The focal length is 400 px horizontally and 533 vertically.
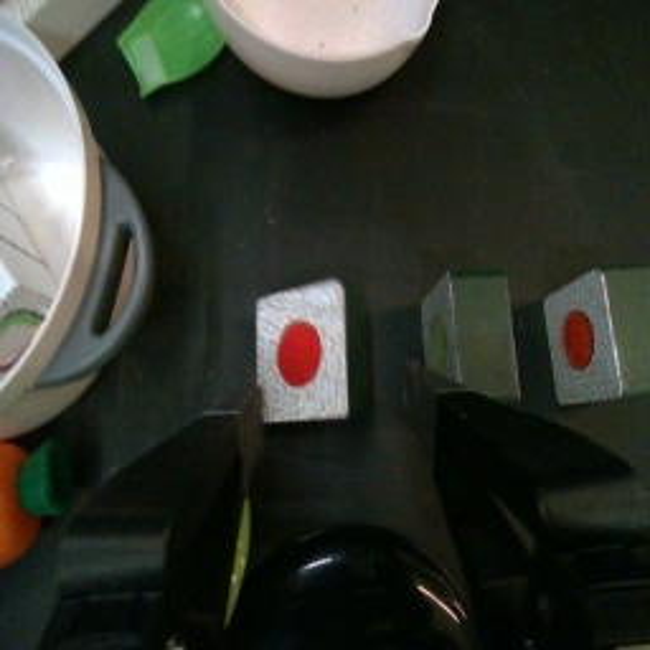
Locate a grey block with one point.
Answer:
[470, 331]

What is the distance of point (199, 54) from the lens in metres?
0.191

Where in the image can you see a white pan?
(52, 229)
